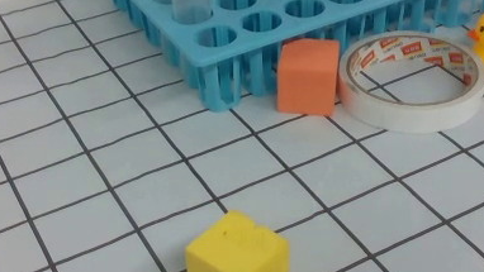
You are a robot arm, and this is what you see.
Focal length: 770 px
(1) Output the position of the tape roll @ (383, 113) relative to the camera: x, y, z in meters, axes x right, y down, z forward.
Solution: (0.093, -0.014, 0.475)
